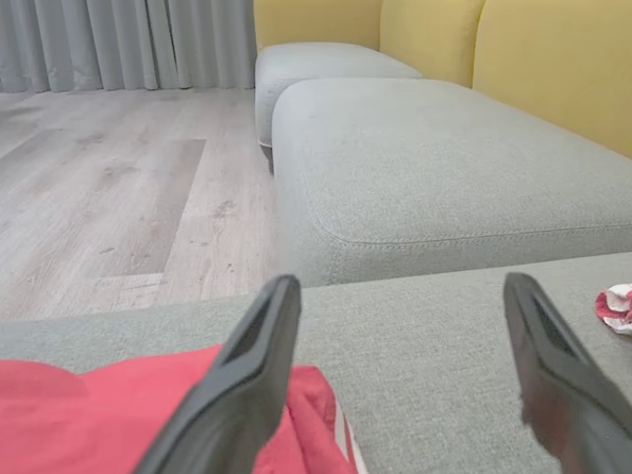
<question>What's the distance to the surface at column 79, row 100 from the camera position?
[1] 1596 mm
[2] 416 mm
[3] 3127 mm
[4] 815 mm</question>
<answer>[3]</answer>
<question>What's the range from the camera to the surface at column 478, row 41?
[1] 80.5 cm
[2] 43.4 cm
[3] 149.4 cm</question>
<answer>[3]</answer>
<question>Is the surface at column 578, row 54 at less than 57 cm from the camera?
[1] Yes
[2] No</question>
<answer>[2]</answer>
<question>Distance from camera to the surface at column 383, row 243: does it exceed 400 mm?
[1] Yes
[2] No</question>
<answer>[1]</answer>
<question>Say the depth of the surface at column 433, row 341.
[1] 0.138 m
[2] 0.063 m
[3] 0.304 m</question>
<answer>[3]</answer>
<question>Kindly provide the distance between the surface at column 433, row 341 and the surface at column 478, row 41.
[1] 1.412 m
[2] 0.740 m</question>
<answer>[1]</answer>
